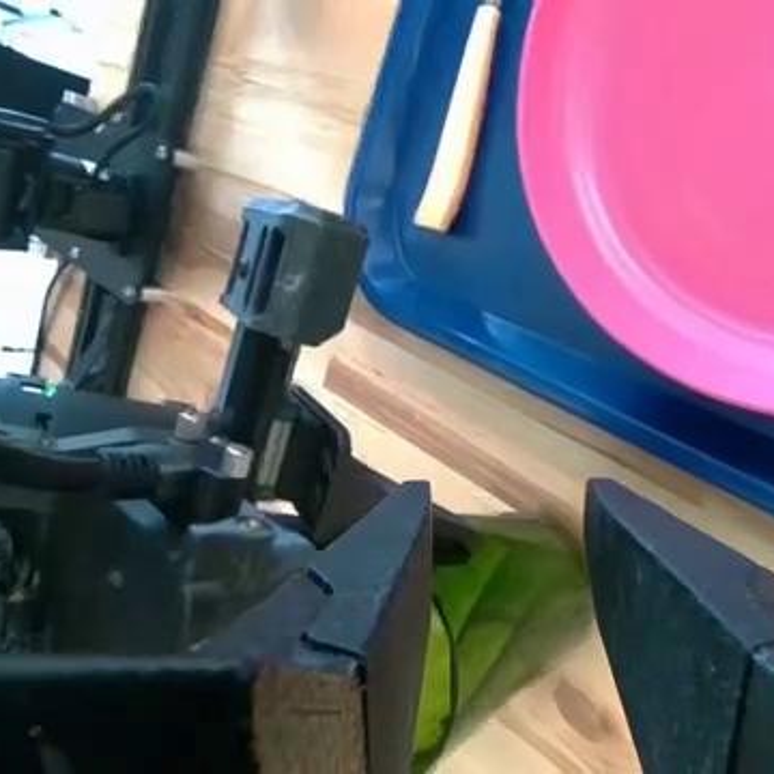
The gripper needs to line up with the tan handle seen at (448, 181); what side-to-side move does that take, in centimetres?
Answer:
left: 1.3 centimetres
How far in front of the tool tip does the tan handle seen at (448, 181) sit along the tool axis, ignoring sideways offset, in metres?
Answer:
0.268 metres
